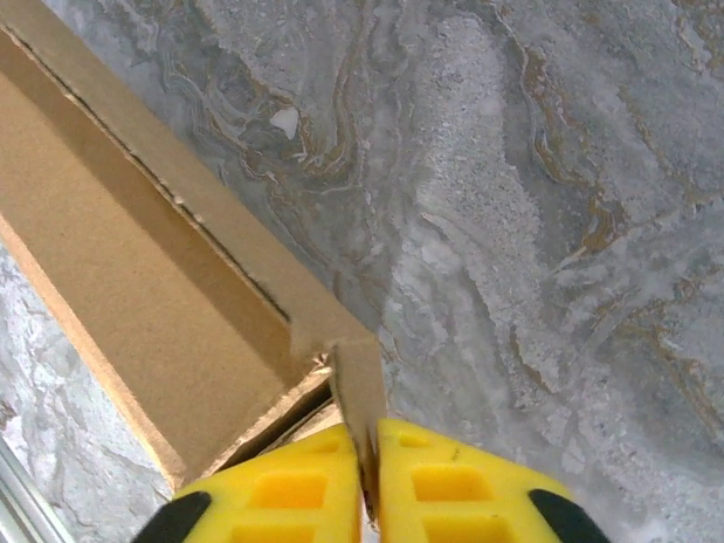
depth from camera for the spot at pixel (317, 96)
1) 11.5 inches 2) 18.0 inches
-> 1)
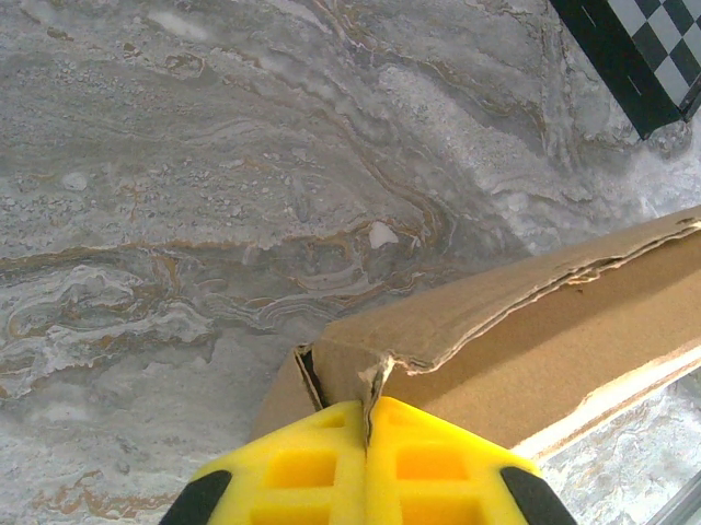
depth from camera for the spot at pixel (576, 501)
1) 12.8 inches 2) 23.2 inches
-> 1)
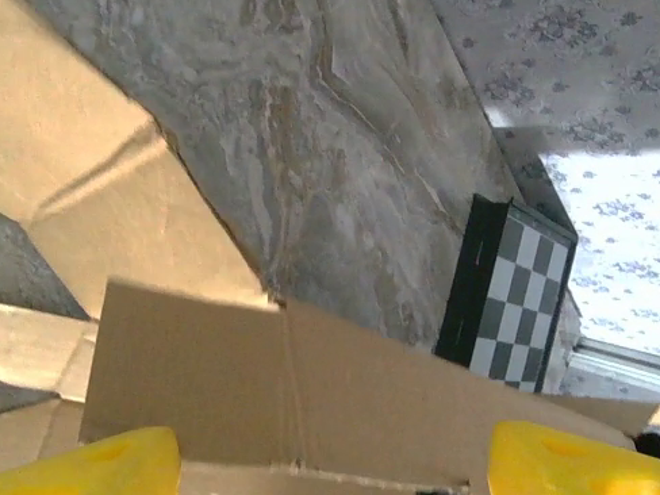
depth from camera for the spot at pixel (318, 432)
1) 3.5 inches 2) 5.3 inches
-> 2)
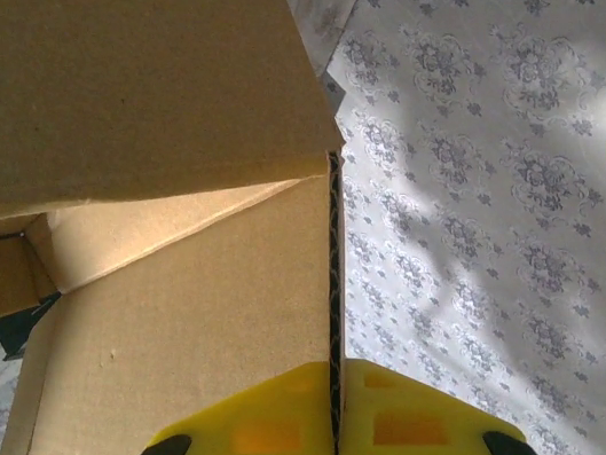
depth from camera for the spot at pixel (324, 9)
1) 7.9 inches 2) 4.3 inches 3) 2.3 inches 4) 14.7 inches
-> 4)
